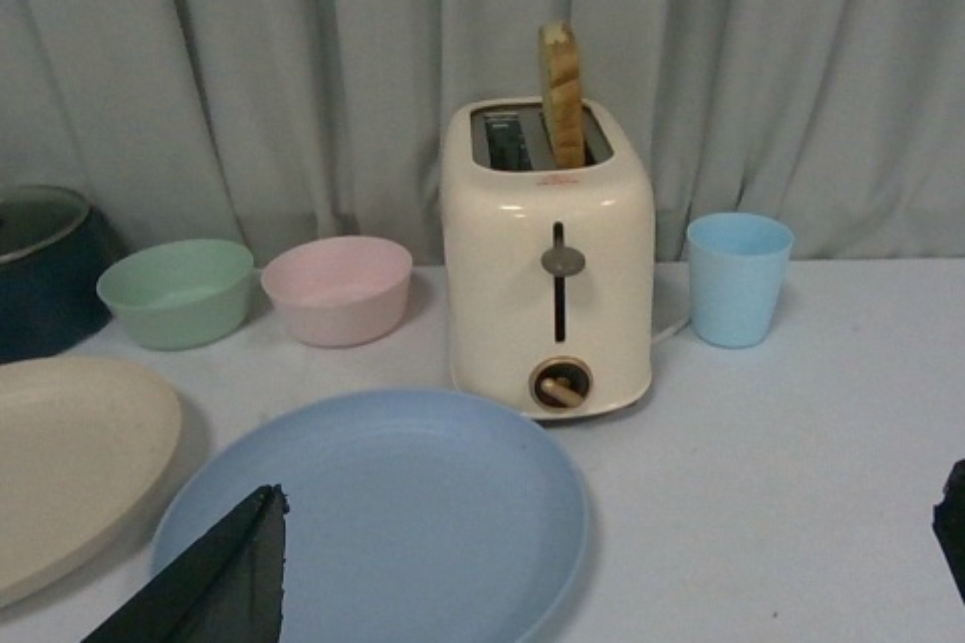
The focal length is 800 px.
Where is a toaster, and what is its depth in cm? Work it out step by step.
Pixel: (547, 246)
Endpoints: (447, 263), (652, 253)
Size in the image = sqrt((652 - 447)**2 + (263 - 253)**2) = 205 px
Real size ~ 12.4 cm
Distance = focal length * real size / size in the image = 800 * 12.4 / 205 = 48.4 cm
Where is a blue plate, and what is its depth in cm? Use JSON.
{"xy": [437, 511], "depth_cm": 45.7}
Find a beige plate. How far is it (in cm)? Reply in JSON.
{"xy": [17, 467], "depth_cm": 49.7}
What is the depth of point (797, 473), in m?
0.486
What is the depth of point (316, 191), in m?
0.667
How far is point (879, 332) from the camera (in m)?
0.617
